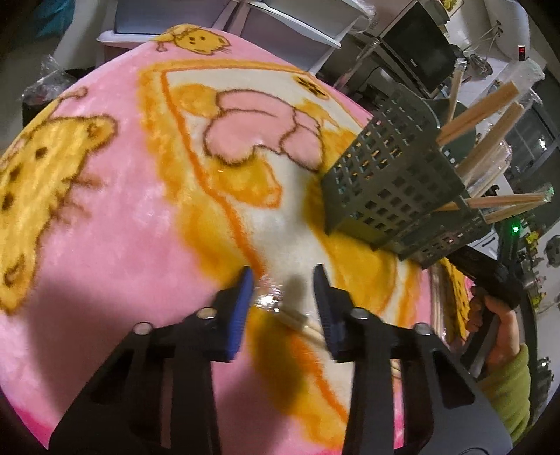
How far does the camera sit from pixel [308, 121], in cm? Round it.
27
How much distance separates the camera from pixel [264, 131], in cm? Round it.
20
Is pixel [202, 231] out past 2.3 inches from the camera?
Yep.
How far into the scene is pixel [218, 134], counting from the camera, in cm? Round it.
17
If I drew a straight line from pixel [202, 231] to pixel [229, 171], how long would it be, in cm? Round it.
6
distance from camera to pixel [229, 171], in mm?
154
